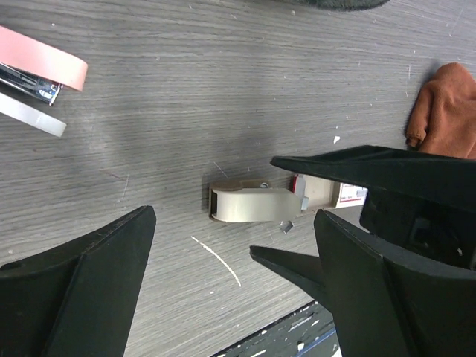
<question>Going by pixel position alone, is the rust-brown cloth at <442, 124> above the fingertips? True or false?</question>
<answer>True.</answer>
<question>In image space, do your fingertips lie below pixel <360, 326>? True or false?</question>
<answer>False.</answer>
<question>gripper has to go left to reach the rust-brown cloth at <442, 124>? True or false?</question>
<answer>False.</answer>
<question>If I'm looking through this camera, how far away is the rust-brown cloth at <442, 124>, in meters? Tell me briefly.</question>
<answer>0.371m, roughly.</answer>
